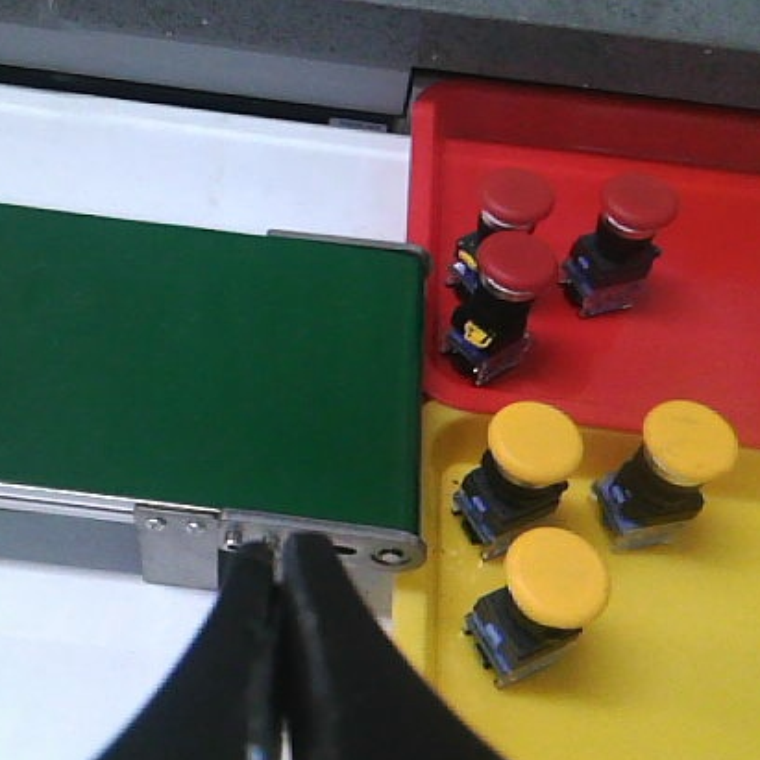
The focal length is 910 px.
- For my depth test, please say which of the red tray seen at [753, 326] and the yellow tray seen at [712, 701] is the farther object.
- The red tray is further.
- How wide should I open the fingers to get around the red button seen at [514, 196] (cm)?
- Close to 3.6cm.
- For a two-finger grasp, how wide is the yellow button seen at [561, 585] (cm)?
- Approximately 3.7cm.
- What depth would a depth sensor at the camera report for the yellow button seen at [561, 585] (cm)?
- It's roughly 33.0cm from the lens.
